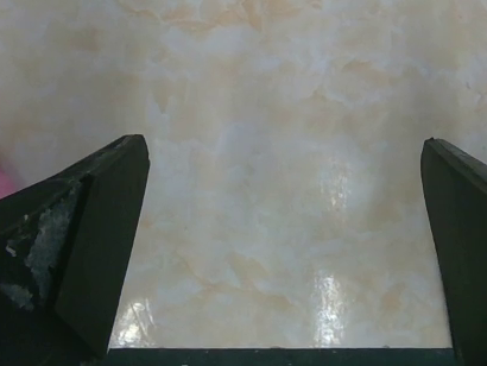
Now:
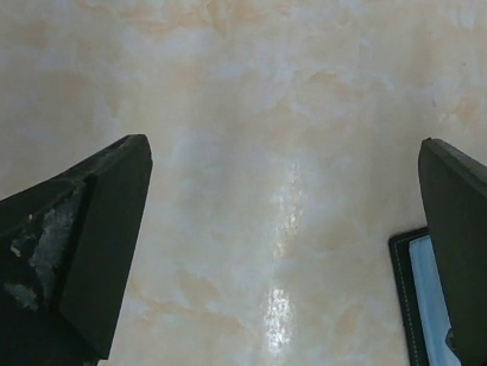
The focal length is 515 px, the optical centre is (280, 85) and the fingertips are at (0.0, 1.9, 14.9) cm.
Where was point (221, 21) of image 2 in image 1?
[256, 18]
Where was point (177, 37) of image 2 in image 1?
[216, 35]
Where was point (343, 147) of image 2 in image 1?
[380, 132]
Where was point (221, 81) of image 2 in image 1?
[260, 74]
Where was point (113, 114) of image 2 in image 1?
[162, 110]
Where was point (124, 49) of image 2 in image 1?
[168, 48]
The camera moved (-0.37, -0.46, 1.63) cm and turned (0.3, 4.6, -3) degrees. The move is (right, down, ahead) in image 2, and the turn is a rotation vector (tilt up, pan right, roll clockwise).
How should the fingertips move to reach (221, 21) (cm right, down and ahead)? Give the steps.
In image 1: (256, 18)
Lens distortion: small
Without the rotation = (256, 18) rotated by (-0.3, -4.6, 3) degrees = (218, 18)
Parallax in x = 218 - 221 = -3 px, too small to triangulate
Estimated depth: about 31.0 cm
Right of the camera = (x - centre x) * depth / focal length = (221 - 280) * 31.0 / 515 = -3.6 cm
Down from the camera = (y - centre y) * depth / focal length = (21 - 85) * 31.0 / 515 = -3.9 cm
From the fingertips = (right, down, depth) - fingertips = (-3.6, -3.9, 31.0) - (0.0, 1.9, 14.9) = (-3.6, -5.8, 16.1) cm
Between the fingers? no
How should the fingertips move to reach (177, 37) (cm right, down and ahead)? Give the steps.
In image 1: (216, 35)
Lens distortion: small
Without the rotation = (216, 35) rotated by (-0.3, -4.6, 3) degrees = (176, 33)
Parallax in y = 33 - 37 = -4 px, too small to triangulate
Estimated depth: about 30.0 cm
Right of the camera = (x - centre x) * depth / focal length = (177 - 280) * 30.0 / 515 = -6.0 cm
Down from the camera = (y - centre y) * depth / focal length = (37 - 85) * 30.0 / 515 = -2.8 cm
From the fingertips = (right, down, depth) - fingertips = (-6.0, -2.8, 30.0) - (0.0, 1.9, 14.9) = (-6.0, -4.7, 15.1) cm
Between the fingers? no
